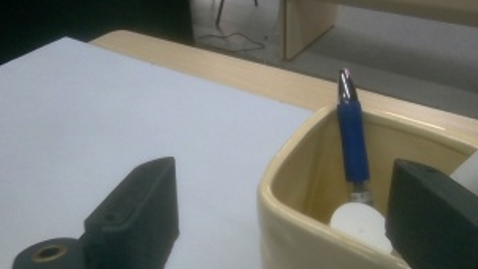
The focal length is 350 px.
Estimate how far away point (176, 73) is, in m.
0.439
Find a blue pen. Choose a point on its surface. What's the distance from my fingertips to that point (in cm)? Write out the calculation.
Where the fingertips would meet: pixel (280, 176), depth ≈ 11.2 cm
Blue pen: pixel (350, 113), depth ≈ 16.2 cm
Ahead = object depth - fingertip depth = 16.2 - 11.2 = 5.0 cm
Right of the fingertips ≈ 3.7 cm
Down from the fingertips ≈ -2.7 cm
Distance = √(ahead² + right² + down²) = √(5.0² + 3.7² + (-2.7)²) = 6.8 cm
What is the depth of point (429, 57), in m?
1.798
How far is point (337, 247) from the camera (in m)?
0.117
